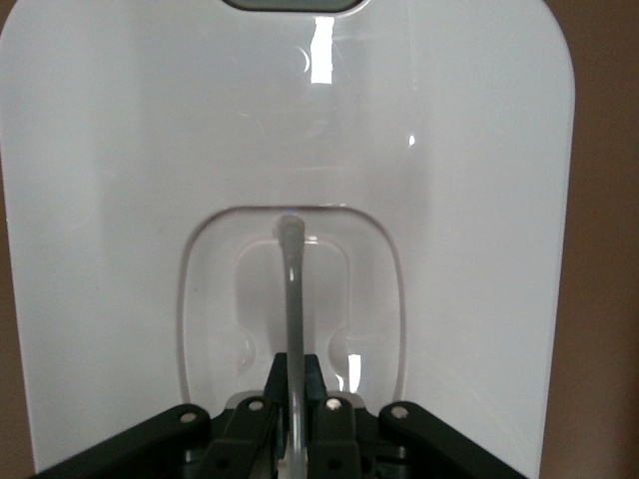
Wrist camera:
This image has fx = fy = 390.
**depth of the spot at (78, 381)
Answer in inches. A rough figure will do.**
In this image, the depth of the spot at (78, 381) is roughly 6 inches.

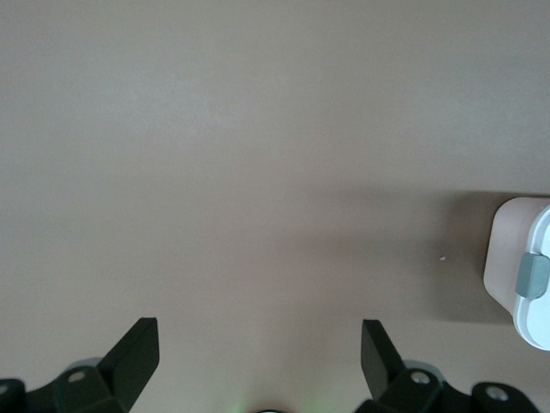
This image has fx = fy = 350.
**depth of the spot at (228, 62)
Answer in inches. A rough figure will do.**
In this image, the depth of the spot at (228, 62) is roughly 23 inches.

